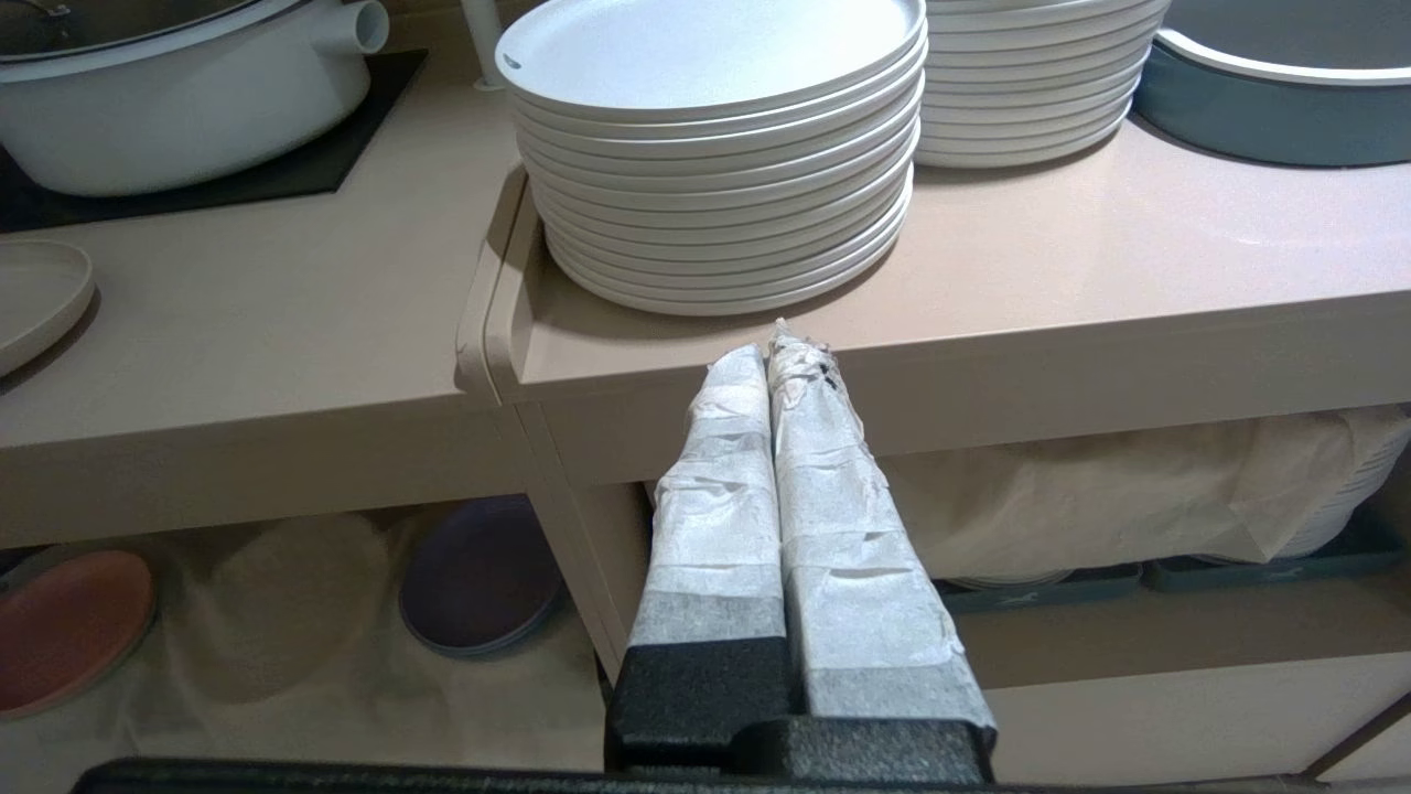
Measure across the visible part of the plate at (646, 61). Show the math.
Real span ≈ 20.2 cm
Edges: (496, 61), (893, 61)
Span in pixels = 893 - 496 = 397 px
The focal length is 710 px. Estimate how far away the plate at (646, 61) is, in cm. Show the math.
Depth = focal length * real span / span in pixels = 710 * 20.2 / 397 = 36.1 cm
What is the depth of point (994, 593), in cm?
73.8
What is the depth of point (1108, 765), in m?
0.88
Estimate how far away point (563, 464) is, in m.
0.44
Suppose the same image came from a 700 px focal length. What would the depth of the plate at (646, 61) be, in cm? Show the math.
Depth = focal length * real span / span in pixels = 700 * 20.2 / 397 = 35.6 cm
